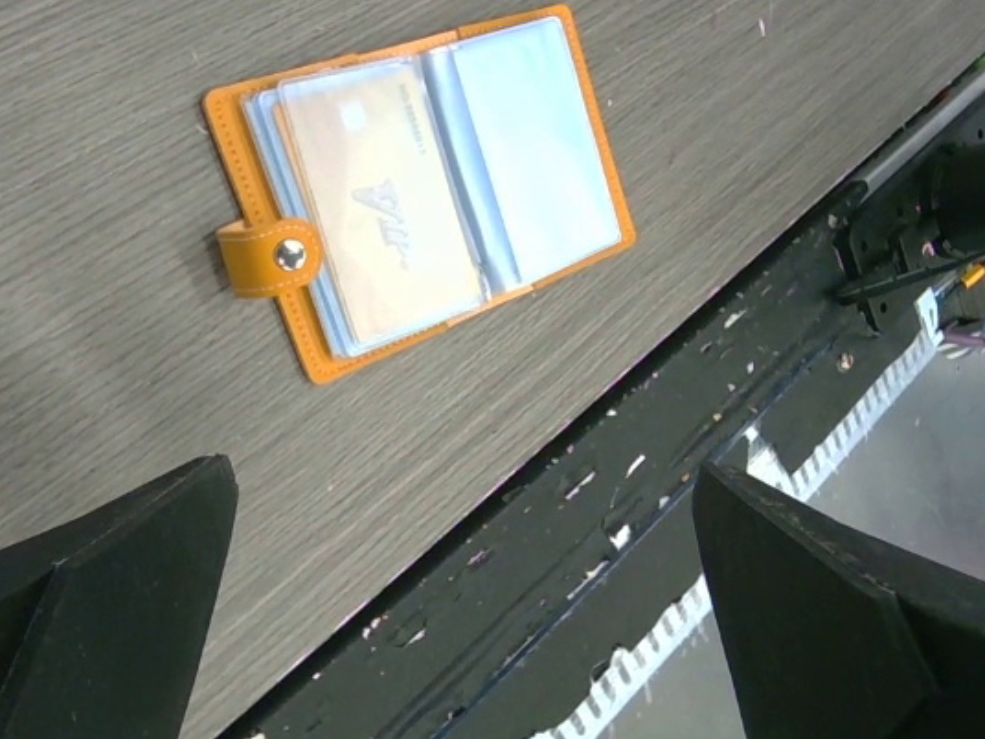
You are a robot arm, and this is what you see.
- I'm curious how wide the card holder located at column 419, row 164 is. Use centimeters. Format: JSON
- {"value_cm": 10.0}
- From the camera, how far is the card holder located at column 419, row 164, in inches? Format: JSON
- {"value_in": 11.3}
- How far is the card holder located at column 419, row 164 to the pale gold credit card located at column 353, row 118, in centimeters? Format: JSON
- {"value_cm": 2.9}
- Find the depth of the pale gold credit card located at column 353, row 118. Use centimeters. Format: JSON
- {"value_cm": 27.2}
